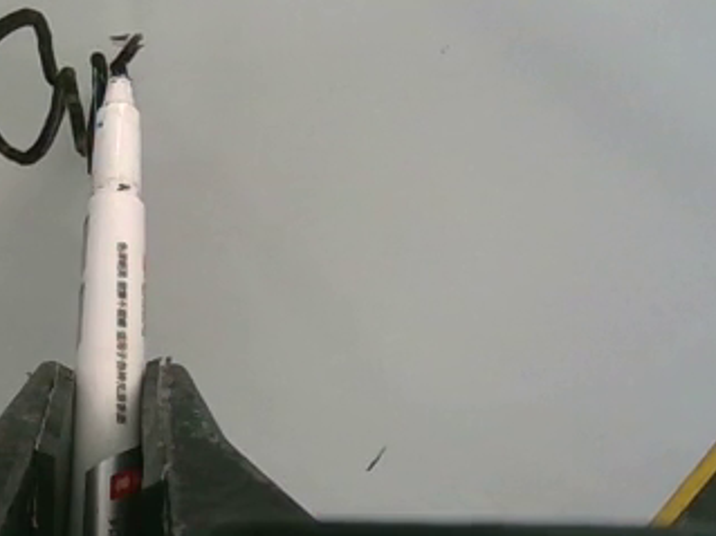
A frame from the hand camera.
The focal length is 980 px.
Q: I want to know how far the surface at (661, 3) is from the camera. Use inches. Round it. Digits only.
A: 8
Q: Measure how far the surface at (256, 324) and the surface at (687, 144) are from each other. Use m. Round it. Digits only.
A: 0.10
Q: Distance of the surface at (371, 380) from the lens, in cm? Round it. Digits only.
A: 24
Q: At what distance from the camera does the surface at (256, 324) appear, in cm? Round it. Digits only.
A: 22
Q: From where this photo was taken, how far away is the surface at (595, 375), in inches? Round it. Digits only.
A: 10
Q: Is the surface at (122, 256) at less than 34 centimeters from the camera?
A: Yes
